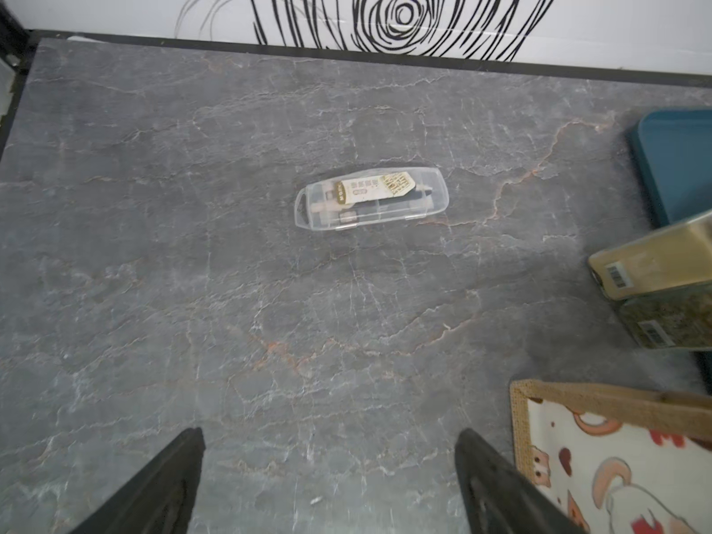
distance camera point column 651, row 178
32.2 cm.
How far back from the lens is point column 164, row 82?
28.9 cm.
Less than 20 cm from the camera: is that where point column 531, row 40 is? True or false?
False.
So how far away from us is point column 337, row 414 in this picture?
23.6 cm.
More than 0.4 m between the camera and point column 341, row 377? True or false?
False.
